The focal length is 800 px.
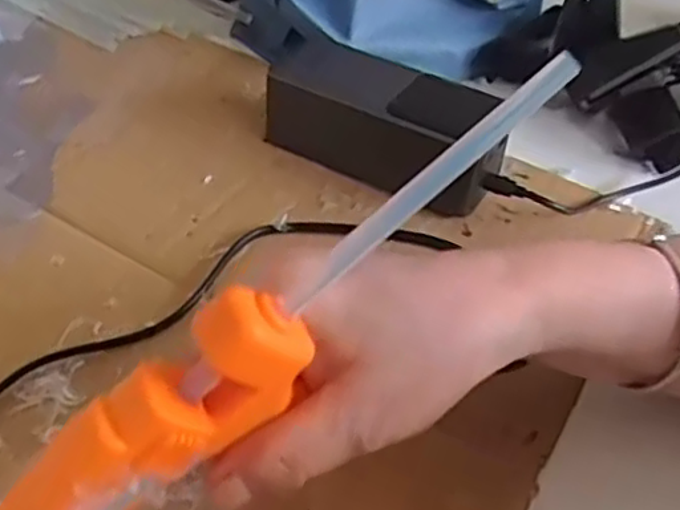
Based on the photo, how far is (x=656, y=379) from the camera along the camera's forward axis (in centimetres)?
31.1

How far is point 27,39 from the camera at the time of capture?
53.4cm

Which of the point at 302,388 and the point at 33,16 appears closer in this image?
the point at 302,388

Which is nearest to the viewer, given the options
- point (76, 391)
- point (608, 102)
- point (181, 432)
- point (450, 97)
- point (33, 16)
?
point (181, 432)

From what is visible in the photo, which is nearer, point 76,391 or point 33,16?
point 76,391

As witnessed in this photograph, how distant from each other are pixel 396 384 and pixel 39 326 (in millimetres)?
178

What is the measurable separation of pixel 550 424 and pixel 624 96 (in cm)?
24.8

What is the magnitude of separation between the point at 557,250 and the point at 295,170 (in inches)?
7.36

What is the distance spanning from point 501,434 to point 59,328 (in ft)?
0.630

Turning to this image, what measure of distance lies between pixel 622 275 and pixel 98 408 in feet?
0.604

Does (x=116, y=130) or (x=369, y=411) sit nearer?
(x=369, y=411)

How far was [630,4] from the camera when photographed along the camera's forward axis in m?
0.636

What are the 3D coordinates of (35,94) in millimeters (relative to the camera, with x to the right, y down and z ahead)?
(-191, -100, 487)

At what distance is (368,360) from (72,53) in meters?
0.377

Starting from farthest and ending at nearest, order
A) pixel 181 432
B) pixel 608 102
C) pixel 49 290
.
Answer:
1. pixel 608 102
2. pixel 49 290
3. pixel 181 432

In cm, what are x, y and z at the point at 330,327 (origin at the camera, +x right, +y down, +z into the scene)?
(-0.3, 2.2, 25.2)

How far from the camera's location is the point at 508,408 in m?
0.336

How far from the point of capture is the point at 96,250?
39.5 cm

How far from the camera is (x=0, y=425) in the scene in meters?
0.315

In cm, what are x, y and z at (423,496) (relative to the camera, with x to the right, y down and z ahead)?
(3.1, 8.9, 30.8)

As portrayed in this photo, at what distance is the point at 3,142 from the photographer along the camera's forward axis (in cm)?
44.2

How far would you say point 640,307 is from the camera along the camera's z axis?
0.950 feet

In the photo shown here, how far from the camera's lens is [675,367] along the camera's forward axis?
0.303 m
